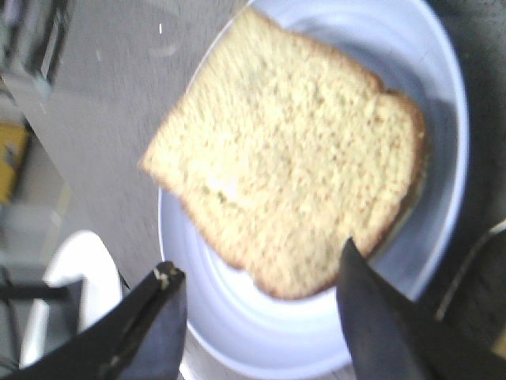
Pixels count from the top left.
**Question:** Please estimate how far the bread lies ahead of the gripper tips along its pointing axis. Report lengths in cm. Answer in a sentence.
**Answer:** That'd be 6.2 cm.

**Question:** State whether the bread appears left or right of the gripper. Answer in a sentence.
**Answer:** I'm going with right.

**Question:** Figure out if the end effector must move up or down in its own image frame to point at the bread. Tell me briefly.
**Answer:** Up, in the camera frame.

